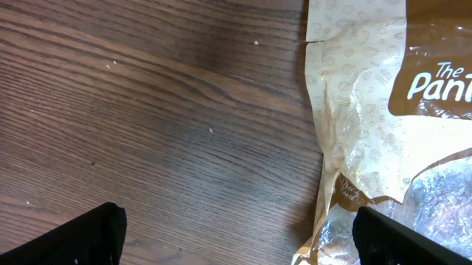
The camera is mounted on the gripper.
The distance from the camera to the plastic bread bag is 0.114 m.
